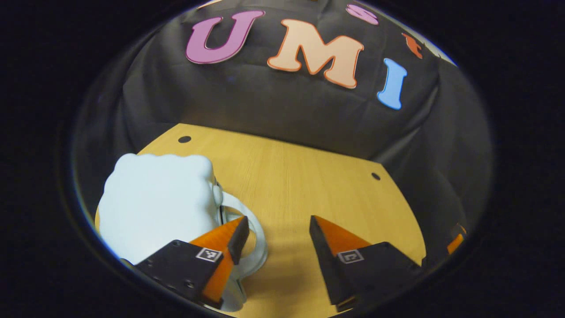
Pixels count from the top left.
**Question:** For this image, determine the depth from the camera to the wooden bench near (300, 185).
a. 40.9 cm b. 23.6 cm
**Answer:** a

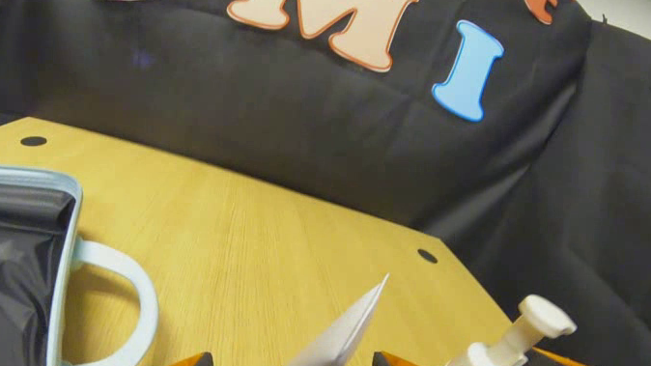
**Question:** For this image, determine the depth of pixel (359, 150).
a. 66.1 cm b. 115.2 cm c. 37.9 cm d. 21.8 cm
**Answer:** a

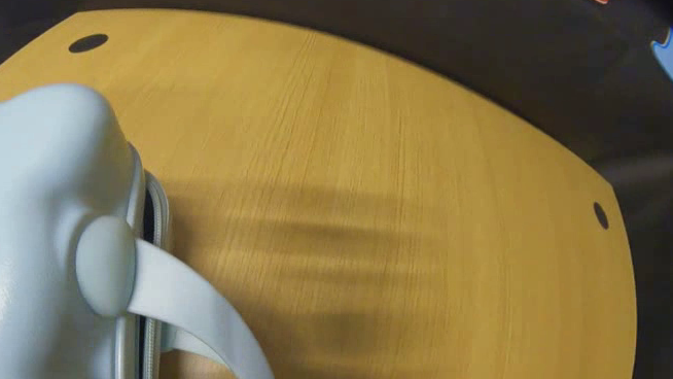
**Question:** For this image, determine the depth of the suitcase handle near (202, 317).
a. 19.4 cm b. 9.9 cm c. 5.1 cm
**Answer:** b

